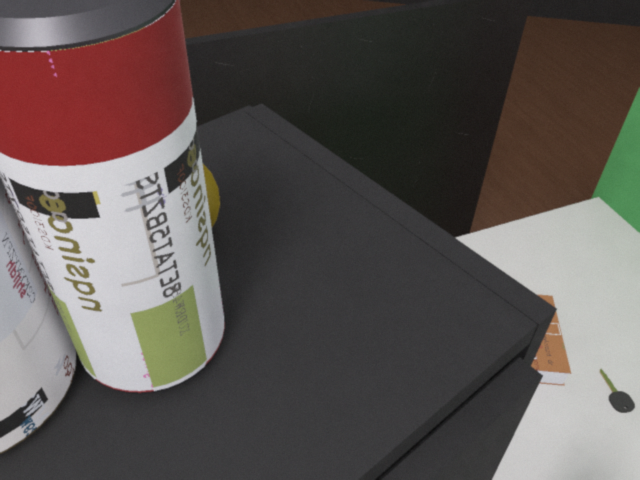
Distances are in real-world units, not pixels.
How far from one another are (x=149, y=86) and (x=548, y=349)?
0.71m

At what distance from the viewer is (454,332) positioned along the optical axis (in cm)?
23.4

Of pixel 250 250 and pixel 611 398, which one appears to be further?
pixel 611 398

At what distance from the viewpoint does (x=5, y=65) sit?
0.12m

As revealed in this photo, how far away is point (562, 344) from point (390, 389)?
2.013ft

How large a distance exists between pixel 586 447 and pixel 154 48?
706 millimetres

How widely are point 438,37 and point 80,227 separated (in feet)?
3.27

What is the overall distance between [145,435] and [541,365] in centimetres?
63.1

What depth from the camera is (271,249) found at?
264 mm

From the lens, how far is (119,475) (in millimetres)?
190

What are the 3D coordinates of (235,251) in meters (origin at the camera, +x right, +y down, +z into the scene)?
(-0.037, 0.005, 0.263)

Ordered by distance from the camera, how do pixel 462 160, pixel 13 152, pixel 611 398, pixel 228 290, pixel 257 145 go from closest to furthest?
pixel 13 152 → pixel 228 290 → pixel 257 145 → pixel 611 398 → pixel 462 160

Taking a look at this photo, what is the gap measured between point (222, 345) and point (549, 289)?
0.73 metres

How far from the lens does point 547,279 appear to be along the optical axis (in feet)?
2.86

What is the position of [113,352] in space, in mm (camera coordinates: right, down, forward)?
(-65, 35, 191)

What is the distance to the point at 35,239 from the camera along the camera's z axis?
0.16m

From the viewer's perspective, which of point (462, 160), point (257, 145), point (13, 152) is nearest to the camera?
point (13, 152)

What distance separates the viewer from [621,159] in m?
0.94

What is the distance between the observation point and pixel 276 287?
0.815ft

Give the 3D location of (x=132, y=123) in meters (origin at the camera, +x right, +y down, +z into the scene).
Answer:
(-0.043, -0.027, 0.139)

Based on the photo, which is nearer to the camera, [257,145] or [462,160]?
[257,145]

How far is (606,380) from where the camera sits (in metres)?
0.75

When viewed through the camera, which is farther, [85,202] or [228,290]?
[228,290]
